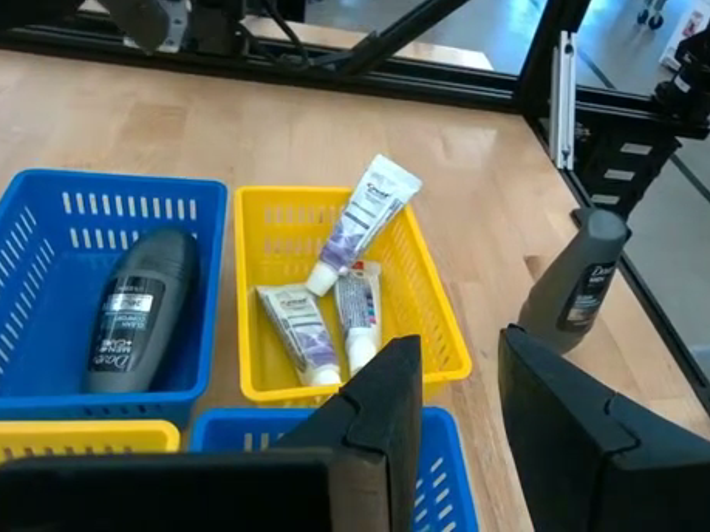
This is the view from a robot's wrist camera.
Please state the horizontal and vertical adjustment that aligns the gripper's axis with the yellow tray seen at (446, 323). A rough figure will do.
The sideways and vertical offset from the gripper's axis to the yellow tray seen at (446, 323) is 1 cm right and 7 cm down.

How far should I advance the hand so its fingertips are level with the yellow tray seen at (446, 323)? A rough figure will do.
The yellow tray seen at (446, 323) lies ahead of the gripper tips, along the gripper axis, by 15 cm.

